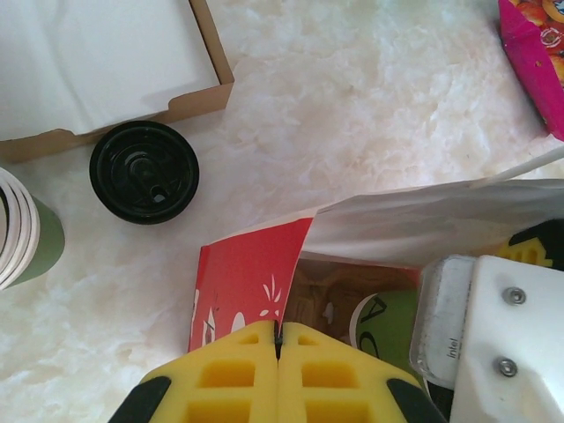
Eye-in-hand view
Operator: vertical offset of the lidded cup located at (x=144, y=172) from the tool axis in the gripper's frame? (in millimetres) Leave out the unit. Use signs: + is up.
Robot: -31
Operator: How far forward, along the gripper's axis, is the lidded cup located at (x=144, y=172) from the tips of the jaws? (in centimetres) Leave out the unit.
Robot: 22.8
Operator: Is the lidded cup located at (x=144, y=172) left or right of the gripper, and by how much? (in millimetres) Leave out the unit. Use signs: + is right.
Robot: -122
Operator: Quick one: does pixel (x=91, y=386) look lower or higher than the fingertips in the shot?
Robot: lower
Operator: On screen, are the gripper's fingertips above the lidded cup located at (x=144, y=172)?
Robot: no
